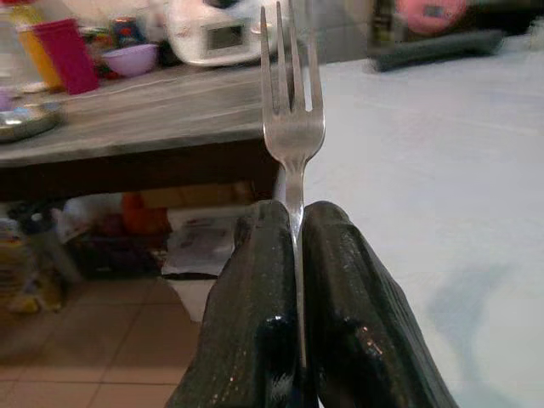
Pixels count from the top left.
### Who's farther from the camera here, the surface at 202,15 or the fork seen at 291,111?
the surface at 202,15

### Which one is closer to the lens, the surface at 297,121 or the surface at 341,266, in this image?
the surface at 341,266

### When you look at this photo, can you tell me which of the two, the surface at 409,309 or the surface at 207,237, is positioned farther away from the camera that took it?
the surface at 207,237

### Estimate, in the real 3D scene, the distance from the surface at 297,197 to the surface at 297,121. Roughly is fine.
about 3 centimetres

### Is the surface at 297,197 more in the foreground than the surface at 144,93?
yes

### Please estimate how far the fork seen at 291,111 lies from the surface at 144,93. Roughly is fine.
about 68 centimetres

